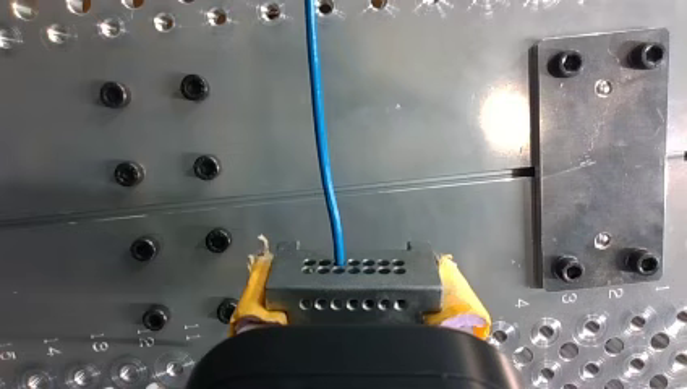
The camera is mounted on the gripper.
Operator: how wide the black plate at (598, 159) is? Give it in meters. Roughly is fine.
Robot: 0.05 m.
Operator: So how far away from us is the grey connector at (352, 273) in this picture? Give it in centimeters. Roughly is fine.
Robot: 12 cm.
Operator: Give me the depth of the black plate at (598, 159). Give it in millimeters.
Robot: 192 mm.
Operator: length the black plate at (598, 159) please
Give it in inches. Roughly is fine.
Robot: 4 in.
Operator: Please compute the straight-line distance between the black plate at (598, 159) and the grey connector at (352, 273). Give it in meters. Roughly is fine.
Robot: 0.13 m.
